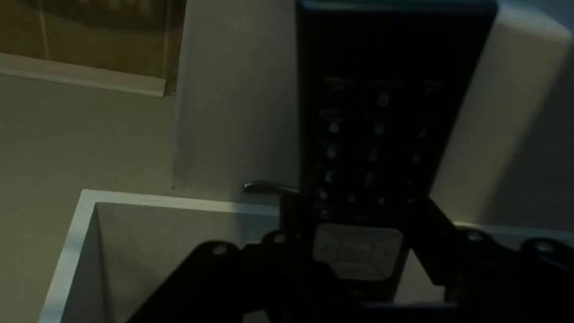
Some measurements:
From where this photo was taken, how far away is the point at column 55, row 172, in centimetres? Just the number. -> 85.7
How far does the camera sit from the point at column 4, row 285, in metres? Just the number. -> 0.646
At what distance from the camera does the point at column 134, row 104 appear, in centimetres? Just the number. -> 111.0
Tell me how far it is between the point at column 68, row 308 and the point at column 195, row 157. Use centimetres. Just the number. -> 14.5
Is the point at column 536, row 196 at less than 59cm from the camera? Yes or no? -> Yes
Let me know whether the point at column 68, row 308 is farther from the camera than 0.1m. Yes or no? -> Yes
